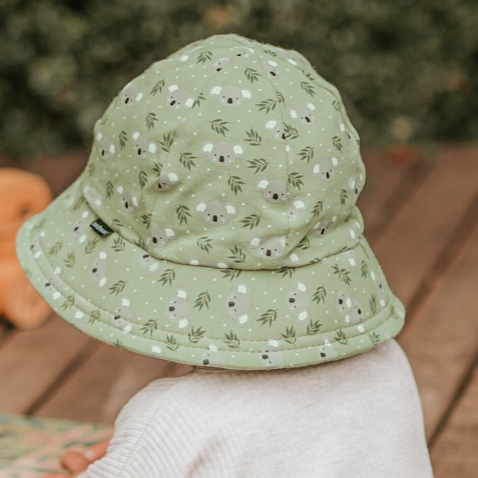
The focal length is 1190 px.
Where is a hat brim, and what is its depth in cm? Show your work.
Position in the image: (200, 298)
Edges: (21, 264), (396, 332)
Apparent size = √((396 − 21)² + (332 − 264)²) = 381 px
Physical size ≈ 24.6 cm
Distance = focal length × physical size / apparent size = 1190 × 24.6 / 381 = 76.8 cm
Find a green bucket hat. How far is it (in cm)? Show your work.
Position in the image: (217, 219)
Edges: (30, 219), (362, 227)
Apparent size = √((362 − 30)² + (227 − 219)²) = 332 px
Physical size ≈ 21.4 cm
Distance = focal length × physical size / apparent size = 1190 × 21.4 / 332 = 76.7 cm
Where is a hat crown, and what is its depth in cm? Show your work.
Position in the image: (229, 159)
Edges: (93, 147), (364, 174)
Apparent size = √((364 − 93)² + (174 − 147)²) = 272 px
Physical size ≈ 17.5 cm
Distance = focal length × physical size / apparent size = 1190 × 17.5 / 272 = 76.6 cm
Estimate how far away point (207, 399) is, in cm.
76.8
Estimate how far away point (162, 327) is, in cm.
75.6
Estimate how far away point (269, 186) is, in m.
0.751
